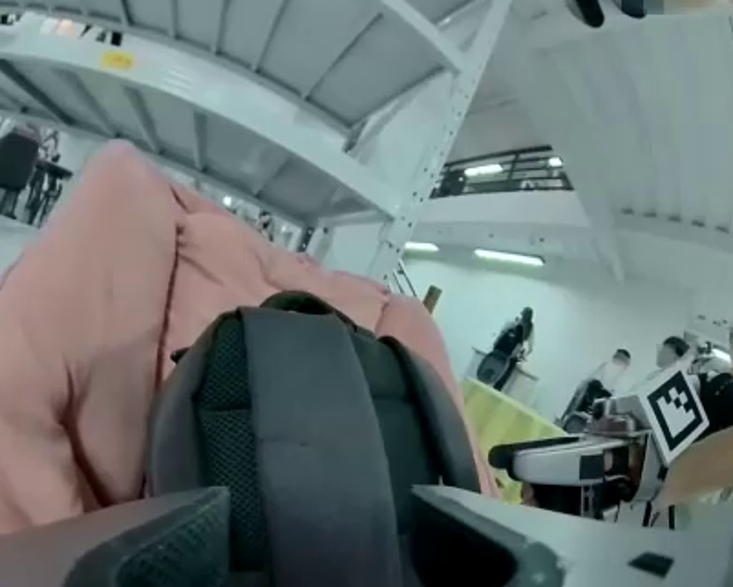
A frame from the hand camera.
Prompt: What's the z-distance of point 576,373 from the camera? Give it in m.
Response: 3.163 metres

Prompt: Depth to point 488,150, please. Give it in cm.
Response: 430.2 centimetres

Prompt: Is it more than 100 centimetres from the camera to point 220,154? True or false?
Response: False

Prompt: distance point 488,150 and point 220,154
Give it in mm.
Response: 4734 millimetres

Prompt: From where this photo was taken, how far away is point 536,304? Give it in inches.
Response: 156.4 inches

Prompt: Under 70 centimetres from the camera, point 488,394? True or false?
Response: False

